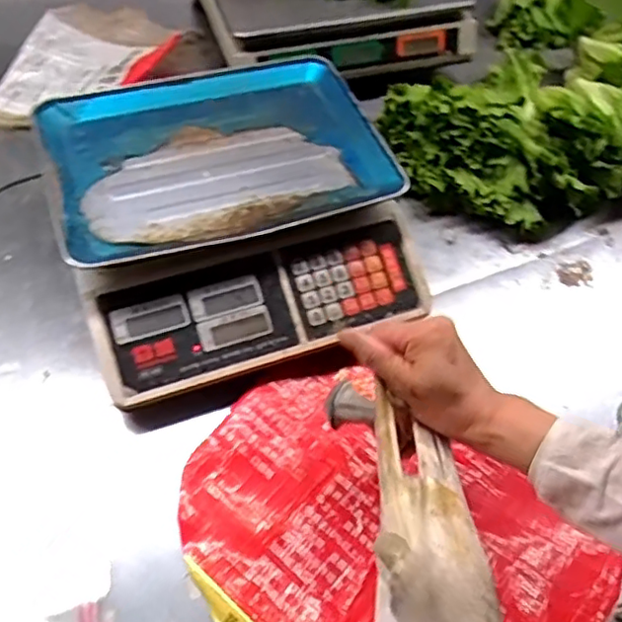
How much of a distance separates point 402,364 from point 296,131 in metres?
0.326

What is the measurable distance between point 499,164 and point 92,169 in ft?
1.485

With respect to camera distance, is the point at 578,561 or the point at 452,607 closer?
the point at 452,607

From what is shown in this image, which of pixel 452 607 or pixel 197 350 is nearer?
pixel 452 607

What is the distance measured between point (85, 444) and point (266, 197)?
28.5 centimetres

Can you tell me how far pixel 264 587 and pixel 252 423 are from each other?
141mm

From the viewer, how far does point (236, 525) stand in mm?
528

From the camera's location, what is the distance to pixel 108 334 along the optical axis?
22.03 inches

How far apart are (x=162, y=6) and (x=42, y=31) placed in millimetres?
207

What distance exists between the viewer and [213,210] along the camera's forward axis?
0.610m

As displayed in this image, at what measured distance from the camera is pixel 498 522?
544 millimetres

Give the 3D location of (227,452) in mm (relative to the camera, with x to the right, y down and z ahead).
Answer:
(-74, 125, 561)

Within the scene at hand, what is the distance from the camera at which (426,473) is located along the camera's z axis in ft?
1.373

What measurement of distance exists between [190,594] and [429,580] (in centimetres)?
24.1

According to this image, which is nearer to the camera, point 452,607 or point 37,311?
point 452,607

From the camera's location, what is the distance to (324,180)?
63.7 centimetres

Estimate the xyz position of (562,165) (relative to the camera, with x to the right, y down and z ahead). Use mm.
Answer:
(280, -162, 707)

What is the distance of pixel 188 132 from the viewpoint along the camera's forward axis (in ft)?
2.186

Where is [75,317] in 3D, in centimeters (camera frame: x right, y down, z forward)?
(-24.2, 0.7, 65.1)

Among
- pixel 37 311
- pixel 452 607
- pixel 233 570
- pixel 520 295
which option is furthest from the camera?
pixel 520 295

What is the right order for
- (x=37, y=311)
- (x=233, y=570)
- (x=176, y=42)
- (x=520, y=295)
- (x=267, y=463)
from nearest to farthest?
(x=233, y=570), (x=267, y=463), (x=37, y=311), (x=520, y=295), (x=176, y=42)

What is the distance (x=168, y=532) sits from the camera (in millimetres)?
520

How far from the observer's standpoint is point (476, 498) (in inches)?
21.80
